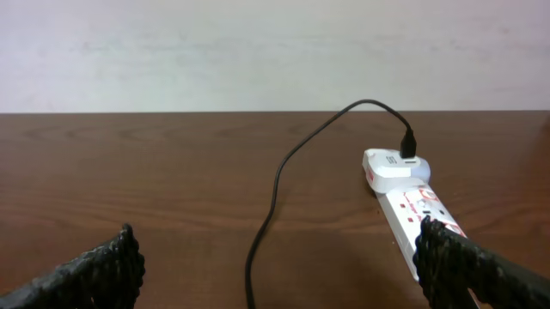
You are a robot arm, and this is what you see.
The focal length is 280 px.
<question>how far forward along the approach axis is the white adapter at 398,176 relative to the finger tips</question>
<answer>Around 20.7 cm forward.</answer>
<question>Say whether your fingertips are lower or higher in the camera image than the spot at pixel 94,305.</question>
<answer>The fingertips are higher in the camera image.</answer>
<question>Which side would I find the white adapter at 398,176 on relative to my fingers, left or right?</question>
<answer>Right.</answer>
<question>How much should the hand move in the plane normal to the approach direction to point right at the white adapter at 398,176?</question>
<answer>It's 14.3 cm right and 8.5 cm down.</answer>
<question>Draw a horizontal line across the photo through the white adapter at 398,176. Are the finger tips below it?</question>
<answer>Yes.</answer>
